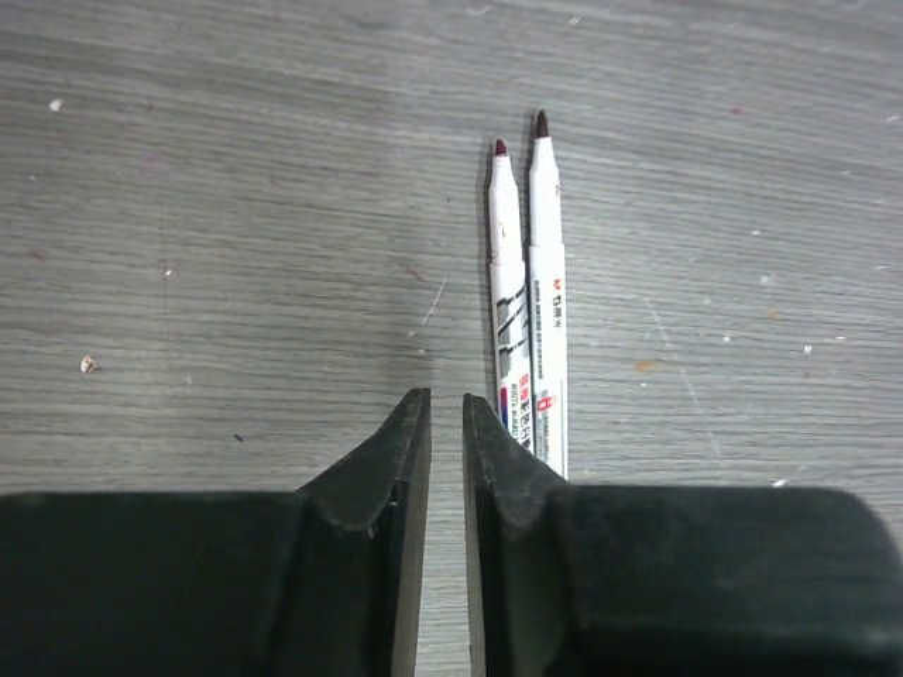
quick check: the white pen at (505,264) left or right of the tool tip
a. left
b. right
b. right
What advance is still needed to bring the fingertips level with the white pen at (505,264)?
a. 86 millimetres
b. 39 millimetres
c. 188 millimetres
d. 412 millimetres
b. 39 millimetres
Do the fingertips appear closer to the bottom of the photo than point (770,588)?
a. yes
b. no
b. no
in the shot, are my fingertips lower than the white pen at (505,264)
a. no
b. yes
b. yes
